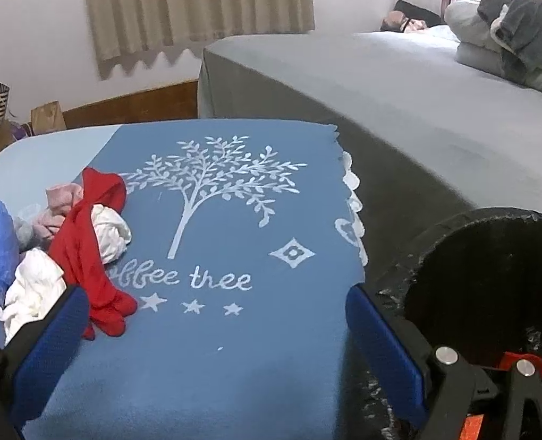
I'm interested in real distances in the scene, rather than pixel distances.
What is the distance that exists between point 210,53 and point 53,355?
1.649m

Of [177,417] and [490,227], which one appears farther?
[490,227]

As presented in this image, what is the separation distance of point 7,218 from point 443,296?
356 mm

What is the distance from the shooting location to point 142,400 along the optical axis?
6.07 inches

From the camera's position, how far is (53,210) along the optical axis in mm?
235

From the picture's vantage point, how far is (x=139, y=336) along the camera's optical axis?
0.190 meters

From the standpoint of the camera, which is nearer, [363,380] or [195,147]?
[363,380]

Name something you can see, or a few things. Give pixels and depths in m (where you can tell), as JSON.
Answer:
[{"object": "grey bed", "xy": [430, 102], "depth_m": 0.678}, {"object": "black-lined trash bin", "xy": [536, 277]}]

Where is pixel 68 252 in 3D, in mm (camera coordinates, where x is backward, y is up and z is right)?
(-200, -26, -143)

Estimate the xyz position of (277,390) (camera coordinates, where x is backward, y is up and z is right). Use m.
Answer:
(-0.164, -0.095, 0.007)

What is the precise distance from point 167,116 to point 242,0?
3.140 feet

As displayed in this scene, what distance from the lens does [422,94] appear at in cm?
72.6

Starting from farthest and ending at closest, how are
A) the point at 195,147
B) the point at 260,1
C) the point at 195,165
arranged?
the point at 260,1 → the point at 195,147 → the point at 195,165

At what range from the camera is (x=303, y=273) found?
0.234 meters

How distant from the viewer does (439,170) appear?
0.482 m

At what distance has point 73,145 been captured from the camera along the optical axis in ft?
1.413

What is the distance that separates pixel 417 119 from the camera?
0.586 meters

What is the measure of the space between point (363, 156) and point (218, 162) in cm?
37.9
